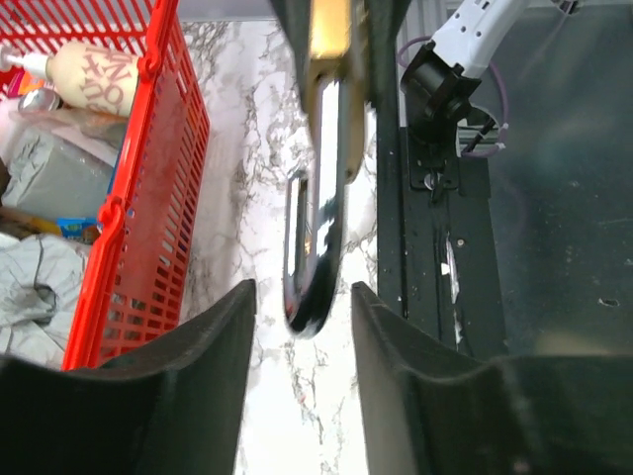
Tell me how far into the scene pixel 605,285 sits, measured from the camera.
The camera is 500 millimeters from pixel 605,285.
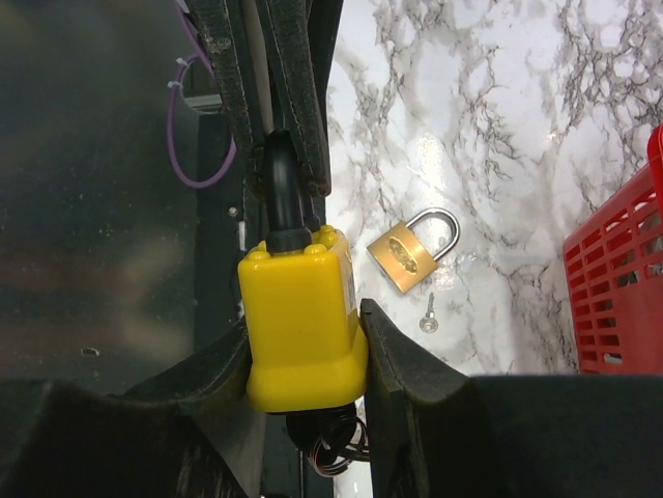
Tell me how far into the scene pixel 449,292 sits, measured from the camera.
The camera is 455 millimeters from pixel 449,292.
